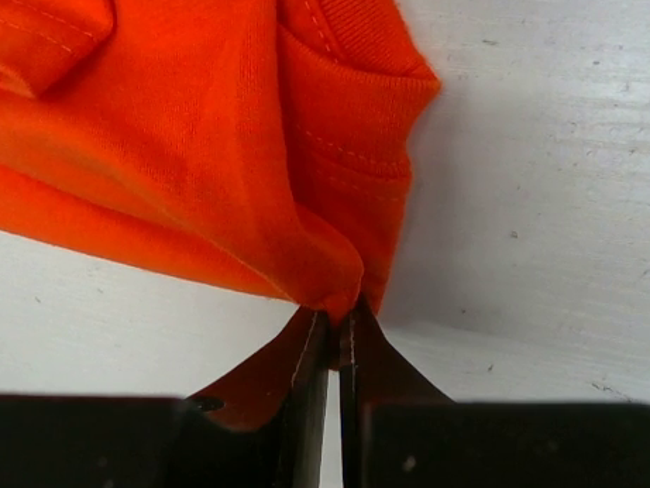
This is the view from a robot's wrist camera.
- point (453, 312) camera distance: 14.7 cm.
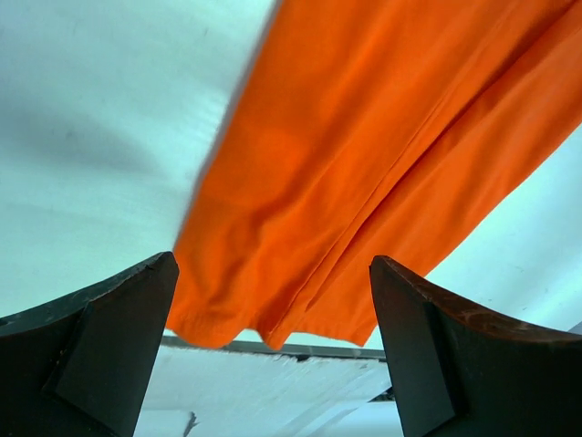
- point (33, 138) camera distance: 14.9 cm.
